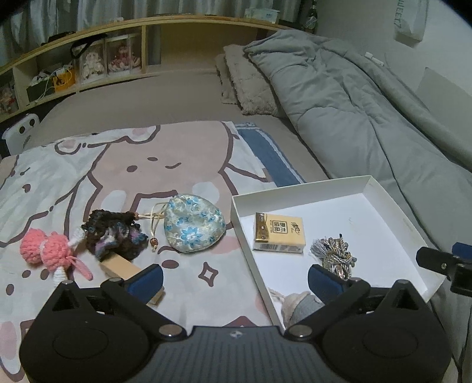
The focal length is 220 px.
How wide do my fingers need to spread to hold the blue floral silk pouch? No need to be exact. 9cm
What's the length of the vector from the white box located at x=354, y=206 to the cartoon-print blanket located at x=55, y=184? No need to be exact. 63cm
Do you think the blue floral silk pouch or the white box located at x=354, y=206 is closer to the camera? The blue floral silk pouch
